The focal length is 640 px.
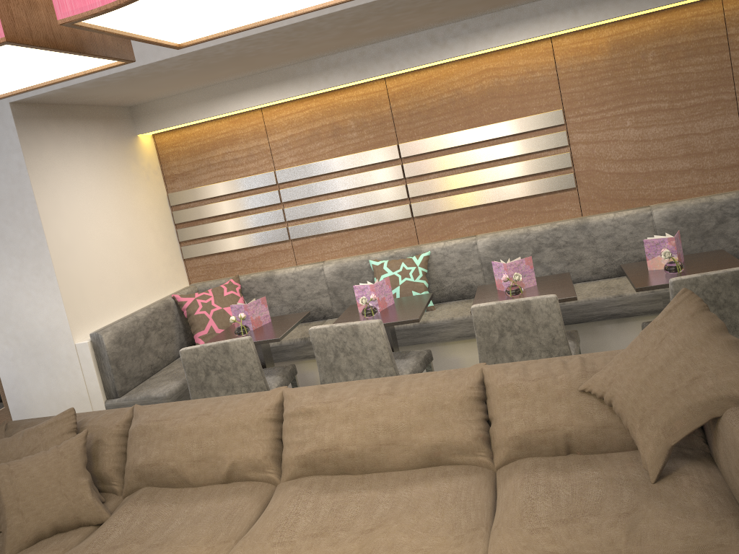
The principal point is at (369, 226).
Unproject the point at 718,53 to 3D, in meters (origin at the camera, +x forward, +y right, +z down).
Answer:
(3.74, 2.05, -1.02)

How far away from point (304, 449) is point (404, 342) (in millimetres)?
1630

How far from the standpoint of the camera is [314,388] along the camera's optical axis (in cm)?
247

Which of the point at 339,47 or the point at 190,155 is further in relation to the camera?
the point at 190,155

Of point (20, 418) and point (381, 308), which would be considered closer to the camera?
point (381, 308)

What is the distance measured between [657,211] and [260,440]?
2696 mm

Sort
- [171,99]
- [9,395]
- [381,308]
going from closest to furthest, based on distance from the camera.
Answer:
[381,308] < [9,395] < [171,99]

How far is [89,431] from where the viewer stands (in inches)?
104

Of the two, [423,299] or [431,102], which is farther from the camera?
[431,102]

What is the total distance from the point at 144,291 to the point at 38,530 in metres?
2.13

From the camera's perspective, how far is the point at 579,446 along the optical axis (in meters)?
2.07

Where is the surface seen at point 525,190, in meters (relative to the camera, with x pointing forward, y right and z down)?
(4.11, 1.00, -0.24)

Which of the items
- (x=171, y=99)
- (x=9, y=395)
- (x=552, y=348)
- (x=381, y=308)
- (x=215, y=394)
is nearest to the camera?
(x=552, y=348)

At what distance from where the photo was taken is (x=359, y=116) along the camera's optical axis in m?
4.31

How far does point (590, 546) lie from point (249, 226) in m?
3.37

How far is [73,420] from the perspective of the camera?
8.56ft

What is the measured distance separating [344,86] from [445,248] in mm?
1268

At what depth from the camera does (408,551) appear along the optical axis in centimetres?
181

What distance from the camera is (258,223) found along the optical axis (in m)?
4.58

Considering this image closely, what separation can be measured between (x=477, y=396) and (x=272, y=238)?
2.62 m

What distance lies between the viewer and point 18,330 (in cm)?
366

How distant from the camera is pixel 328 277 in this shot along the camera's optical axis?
14.3 ft

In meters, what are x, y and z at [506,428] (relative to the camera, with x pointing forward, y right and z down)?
(2.14, 0.46, 0.68)
